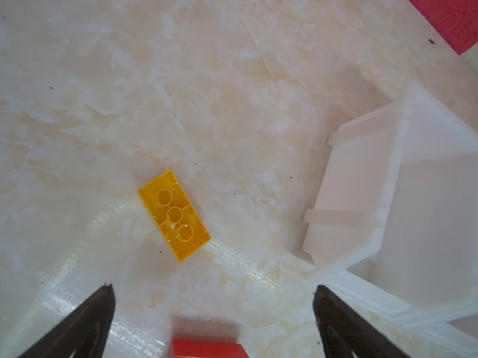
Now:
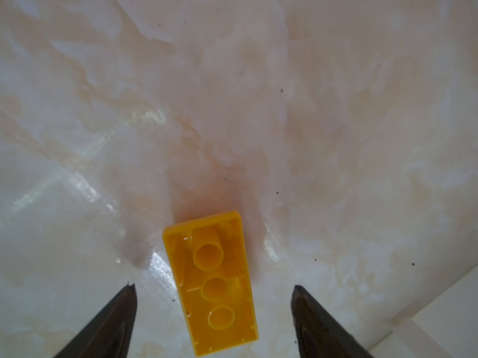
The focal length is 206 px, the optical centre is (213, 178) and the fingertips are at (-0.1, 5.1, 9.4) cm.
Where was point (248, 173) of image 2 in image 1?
[175, 157]
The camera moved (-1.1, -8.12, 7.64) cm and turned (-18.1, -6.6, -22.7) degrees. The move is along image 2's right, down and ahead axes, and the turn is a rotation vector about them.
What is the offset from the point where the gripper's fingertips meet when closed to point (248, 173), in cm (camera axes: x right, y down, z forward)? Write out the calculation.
Same point in image 1: (175, 157)
Lens distortion: small
With the camera's turn undone = (175, 157) rotated by (18.1, 6.6, 22.7) degrees = (222, 79)
Disparity in y = 79 - 173 = -94 px
Pixels from centre = 79 - 178 = -99 px
Depth = (focal length * move down - pixels from centre * move ahead) / disparity = (206 * (-8.12) - (-99) * 7.64) / (-94) = (-1672.72 - (-756.36)) / (-94) = -916.36 / (-94) = 9.7 cm
Right of the camera = (x - centre x) * depth / focal length = (248 - 213) * 9.7 / 206 = 1.6 cm
Down from the camera = (y - centre y) * depth / focal length = (173 - 178) * 9.7 / 206 = -0.2 cm
Offset = (right, down, depth) - fingertips = (1.6, -0.2, 9.7) - (-0.1, 5.1, 9.4) = (1.7, -5.3, 0.3) cm
Would closing now pinch that exact spot? no
